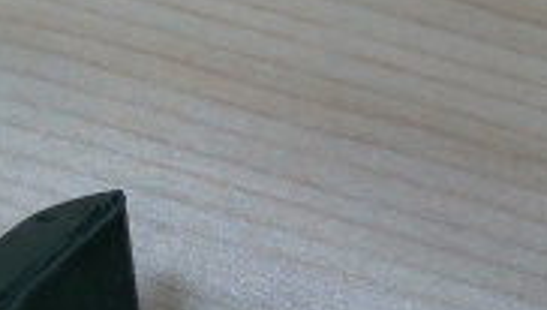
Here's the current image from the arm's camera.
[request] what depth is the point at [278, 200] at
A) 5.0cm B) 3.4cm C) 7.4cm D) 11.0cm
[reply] D)
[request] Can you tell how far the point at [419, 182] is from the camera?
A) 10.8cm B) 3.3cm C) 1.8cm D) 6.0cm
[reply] A)
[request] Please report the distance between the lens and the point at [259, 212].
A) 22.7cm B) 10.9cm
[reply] B)
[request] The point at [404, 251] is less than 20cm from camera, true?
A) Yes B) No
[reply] A)
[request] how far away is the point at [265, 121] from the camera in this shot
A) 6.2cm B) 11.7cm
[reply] B)
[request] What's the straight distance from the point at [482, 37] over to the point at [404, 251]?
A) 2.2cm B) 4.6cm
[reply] B)
